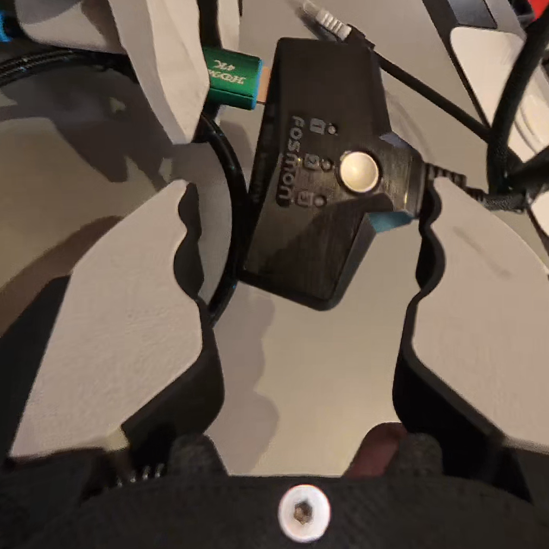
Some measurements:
Compute the depth difference, the table at [29, 197] minus the black switch box at [314, 180]. I need it in m.
0.040
What's the depth of the point at [128, 361] in this frame in m?
0.078
Tell me the distance from the viewpoint to the point at [137, 349]. I need it in m.
0.079
In this photo, does the point at [201, 322] lie less than 0.05 m from the point the shot was taken from?
No
